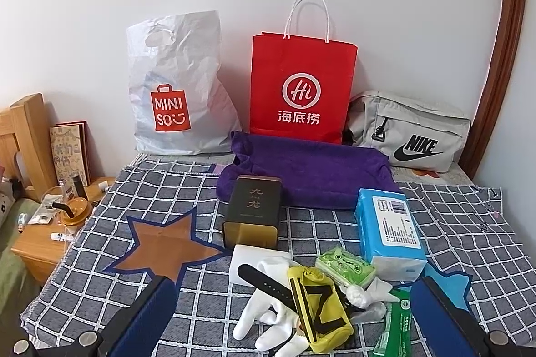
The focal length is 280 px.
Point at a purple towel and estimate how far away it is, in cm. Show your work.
Location: (320, 175)
Edge pixels: (228, 166), (396, 186)
Size in pixels = sqrt((396 - 228)^2 + (186 - 166)^2) = 169 px
Actual size ≈ 34.6 cm
Distance from the camera = focal length * actual size / size in pixels = 280 * 34.6 / 169 = 57.3 cm
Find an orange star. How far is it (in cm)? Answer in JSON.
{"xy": [165, 248], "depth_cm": 39.4}
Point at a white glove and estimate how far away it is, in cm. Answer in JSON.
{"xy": [264, 308], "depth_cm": 30.7}
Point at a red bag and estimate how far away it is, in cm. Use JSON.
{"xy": [302, 78], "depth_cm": 57.5}
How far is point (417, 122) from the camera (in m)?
0.637
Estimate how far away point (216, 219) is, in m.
0.456
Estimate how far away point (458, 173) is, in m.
0.726
